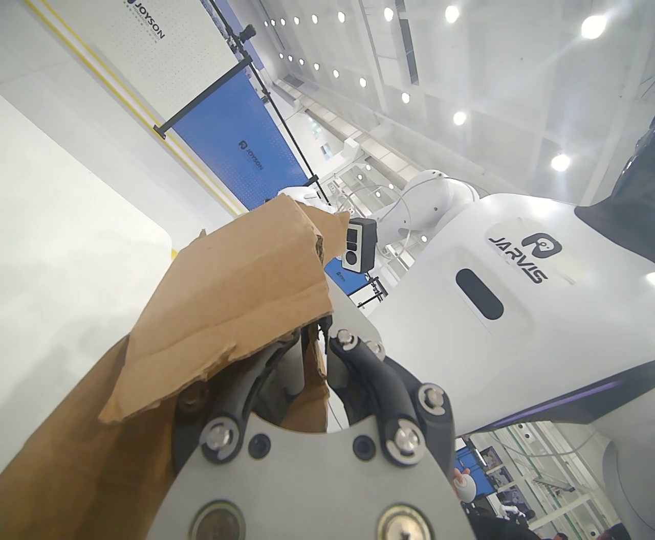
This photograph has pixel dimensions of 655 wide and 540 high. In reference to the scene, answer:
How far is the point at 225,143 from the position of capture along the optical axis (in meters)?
2.665

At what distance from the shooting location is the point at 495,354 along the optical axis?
25.3cm

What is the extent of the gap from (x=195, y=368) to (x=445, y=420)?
0.238ft

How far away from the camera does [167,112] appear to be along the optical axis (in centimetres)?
233.1

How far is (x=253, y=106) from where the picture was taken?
248.7cm

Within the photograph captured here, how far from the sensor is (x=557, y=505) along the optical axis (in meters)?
3.695

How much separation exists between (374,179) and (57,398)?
6.841 meters

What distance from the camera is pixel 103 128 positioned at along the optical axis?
1.662 meters

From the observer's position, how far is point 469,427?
290 millimetres

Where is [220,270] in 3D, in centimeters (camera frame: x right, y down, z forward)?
(-3.6, -0.1, 9.5)

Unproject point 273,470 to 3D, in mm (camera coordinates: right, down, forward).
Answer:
(-9, 44, 53)

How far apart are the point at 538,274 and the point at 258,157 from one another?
3.108 metres

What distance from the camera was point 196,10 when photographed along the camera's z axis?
1.854 meters

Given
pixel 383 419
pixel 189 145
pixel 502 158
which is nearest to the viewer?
pixel 383 419

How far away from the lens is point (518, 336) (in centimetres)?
23.7

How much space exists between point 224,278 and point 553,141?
4942 millimetres

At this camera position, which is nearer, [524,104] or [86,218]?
[86,218]

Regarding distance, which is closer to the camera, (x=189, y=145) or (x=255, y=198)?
(x=189, y=145)

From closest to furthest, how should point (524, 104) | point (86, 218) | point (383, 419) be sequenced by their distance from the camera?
point (383, 419)
point (86, 218)
point (524, 104)

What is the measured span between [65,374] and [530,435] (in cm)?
729.8

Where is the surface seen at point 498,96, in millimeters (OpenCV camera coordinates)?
(2722, -2615, 3363)

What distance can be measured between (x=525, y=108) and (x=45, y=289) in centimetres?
497.9

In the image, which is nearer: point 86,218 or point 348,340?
point 348,340
